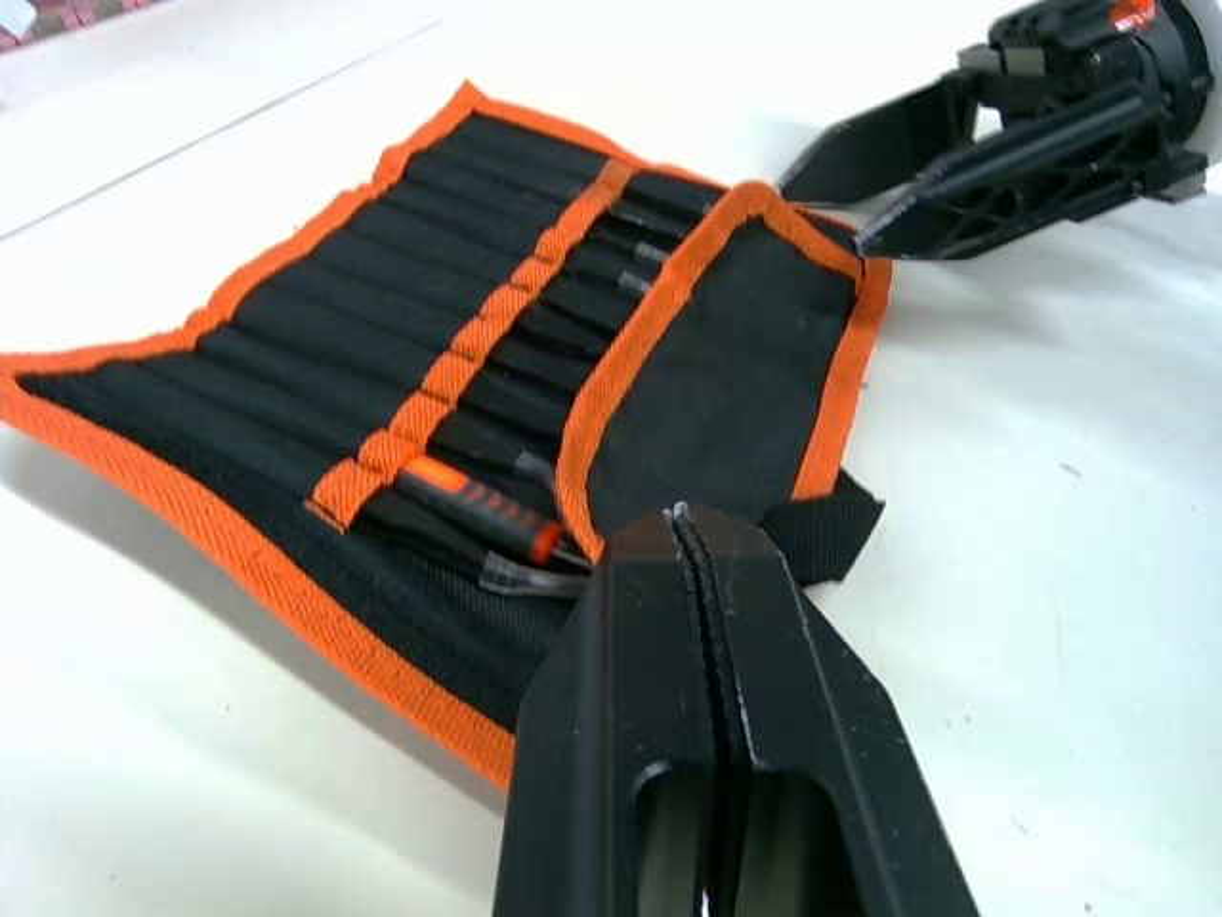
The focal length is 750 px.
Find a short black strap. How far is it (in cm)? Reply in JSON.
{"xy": [821, 535], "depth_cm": 17.0}
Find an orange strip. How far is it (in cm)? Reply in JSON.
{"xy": [346, 488], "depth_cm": 15.7}
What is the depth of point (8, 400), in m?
0.158
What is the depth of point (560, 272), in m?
0.222
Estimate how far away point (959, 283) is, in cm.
24.4
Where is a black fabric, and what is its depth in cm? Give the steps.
Location: (722, 400)
Edge pixels: (649, 357), (805, 451)
Span in the image = √((805 - 649)² + (451 - 357)²) = 182 px
True span ≈ 4.7 cm
Distance = focal length · true span / span in the image = 750 · 4.7 / 182 = 19.4 cm
